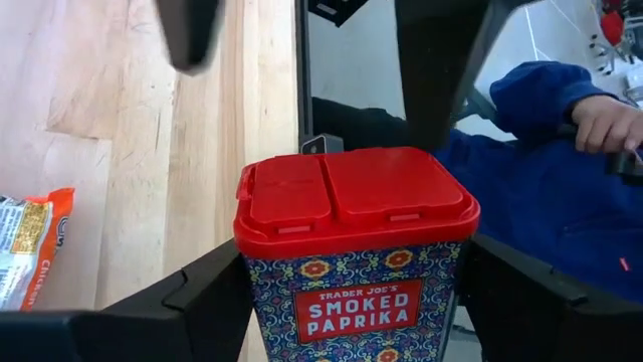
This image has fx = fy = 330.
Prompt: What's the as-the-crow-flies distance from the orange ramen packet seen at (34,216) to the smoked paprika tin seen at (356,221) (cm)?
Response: 23.9 cm.

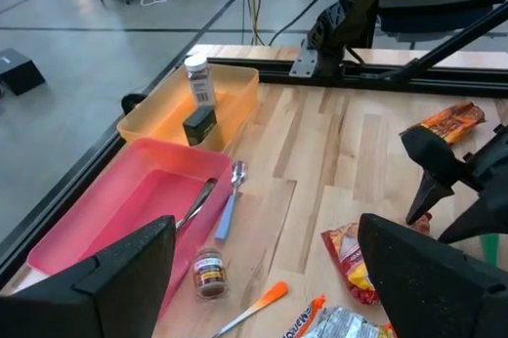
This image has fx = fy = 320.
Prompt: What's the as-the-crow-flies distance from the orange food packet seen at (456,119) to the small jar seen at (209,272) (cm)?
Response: 47.8 cm.

